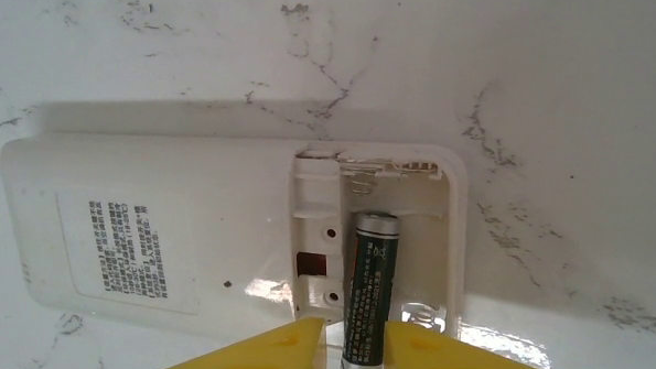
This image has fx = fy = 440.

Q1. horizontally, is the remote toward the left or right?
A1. Left

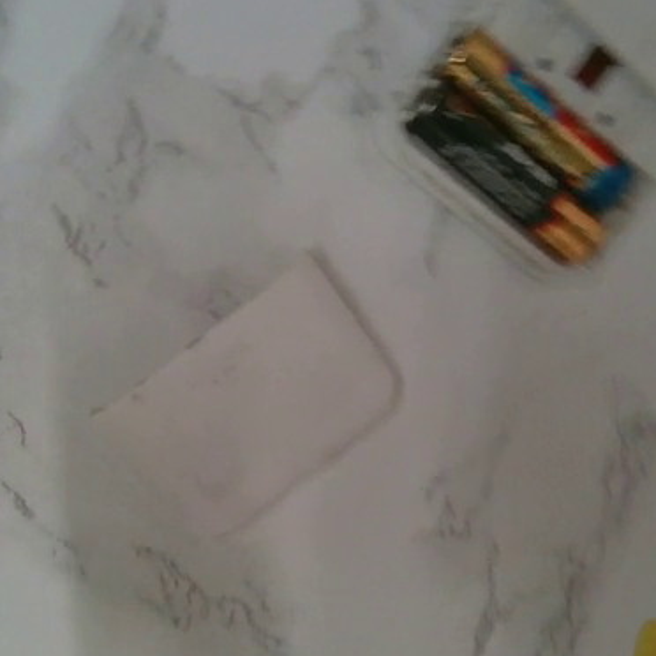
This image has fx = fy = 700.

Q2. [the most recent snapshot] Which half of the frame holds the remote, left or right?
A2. Right

